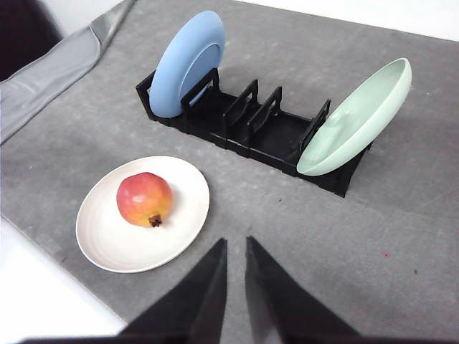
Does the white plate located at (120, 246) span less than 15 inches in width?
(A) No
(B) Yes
(B) Yes

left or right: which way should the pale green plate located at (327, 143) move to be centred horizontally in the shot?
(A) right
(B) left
(B) left

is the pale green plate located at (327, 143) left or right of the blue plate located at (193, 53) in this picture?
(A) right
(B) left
(A) right

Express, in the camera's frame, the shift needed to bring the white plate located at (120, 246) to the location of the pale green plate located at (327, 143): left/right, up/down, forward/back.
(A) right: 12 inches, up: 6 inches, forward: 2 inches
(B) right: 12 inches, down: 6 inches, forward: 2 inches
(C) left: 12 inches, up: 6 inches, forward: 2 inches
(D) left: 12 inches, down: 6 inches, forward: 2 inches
(A) right: 12 inches, up: 6 inches, forward: 2 inches

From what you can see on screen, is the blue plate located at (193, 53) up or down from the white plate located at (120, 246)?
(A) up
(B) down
(A) up

